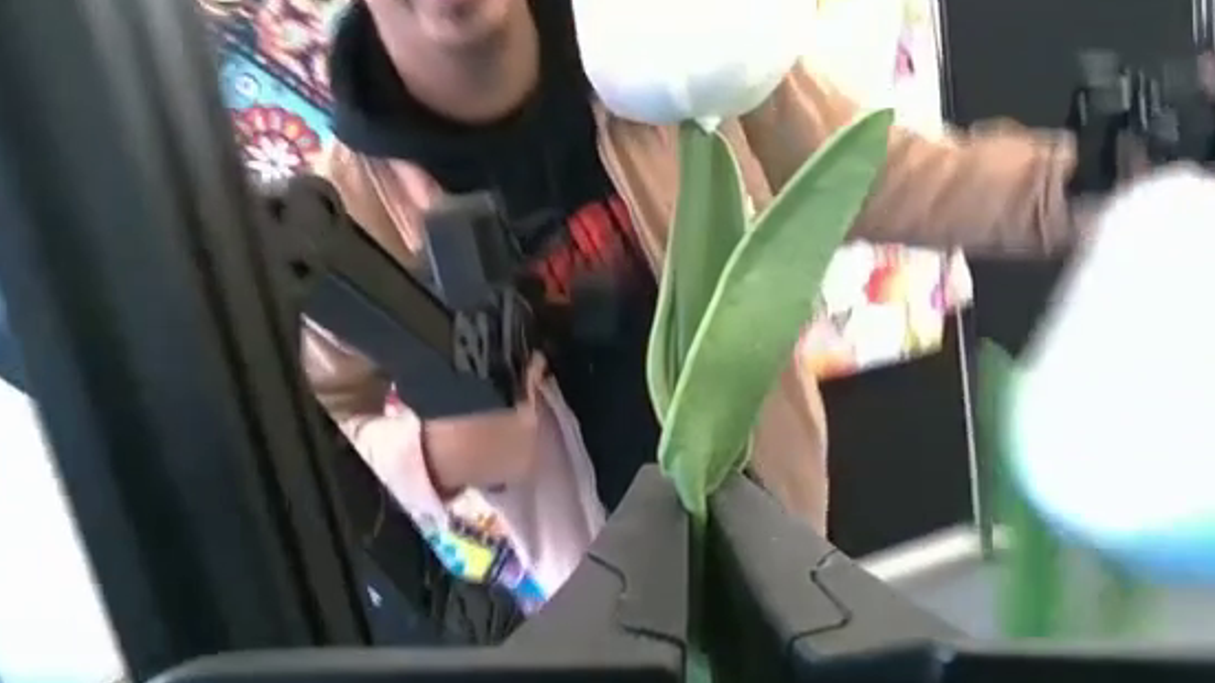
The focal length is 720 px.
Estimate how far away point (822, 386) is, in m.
1.887
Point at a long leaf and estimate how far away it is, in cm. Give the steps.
Location: (760, 313)
Opposite edges: (719, 279), (809, 320)
Size in pixels = √((809 − 719)² + (320 − 279)²) = 99 px
Actual size ≈ 1.4 cm
Depth = focal length × actual size ÷ size in pixels = 720 × 1.4 ÷ 99 = 10.2 cm
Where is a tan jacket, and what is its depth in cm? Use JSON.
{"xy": [969, 190], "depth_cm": 62.6}
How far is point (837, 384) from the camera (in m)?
1.901
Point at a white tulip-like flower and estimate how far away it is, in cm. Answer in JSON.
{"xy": [690, 47], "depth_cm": 9.9}
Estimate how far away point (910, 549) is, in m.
2.118
